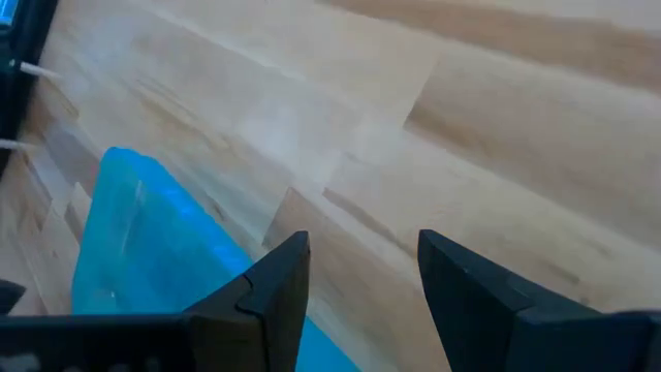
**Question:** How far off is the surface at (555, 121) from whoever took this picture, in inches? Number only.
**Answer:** 4.8

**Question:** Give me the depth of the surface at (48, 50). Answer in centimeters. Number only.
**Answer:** 43.5

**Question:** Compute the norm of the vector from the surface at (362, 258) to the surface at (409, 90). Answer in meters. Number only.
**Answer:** 0.081

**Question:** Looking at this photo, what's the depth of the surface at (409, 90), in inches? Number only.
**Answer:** 6.1

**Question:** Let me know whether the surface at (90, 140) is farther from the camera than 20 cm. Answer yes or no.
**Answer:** yes

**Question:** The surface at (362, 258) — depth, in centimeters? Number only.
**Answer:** 15.8

